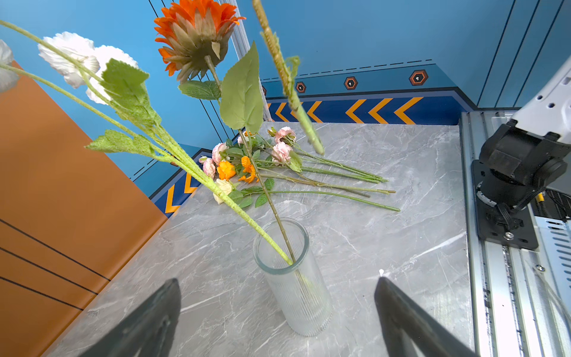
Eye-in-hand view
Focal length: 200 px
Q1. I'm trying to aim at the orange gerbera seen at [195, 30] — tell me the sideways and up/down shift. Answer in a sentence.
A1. The horizontal and vertical correction to target the orange gerbera seen at [195, 30] is 86 mm left and 121 mm up.

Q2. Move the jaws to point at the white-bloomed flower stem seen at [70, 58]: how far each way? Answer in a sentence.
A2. To aim the arm at the white-bloomed flower stem seen at [70, 58], jog it 228 mm left and 96 mm up.

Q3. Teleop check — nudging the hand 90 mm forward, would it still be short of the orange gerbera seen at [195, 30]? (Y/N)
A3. Y.

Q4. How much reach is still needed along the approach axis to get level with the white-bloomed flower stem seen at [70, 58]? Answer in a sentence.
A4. Counting only the direction the gripper points, the white-bloomed flower stem seen at [70, 58] is ahead of the jaw tips by 195 mm.

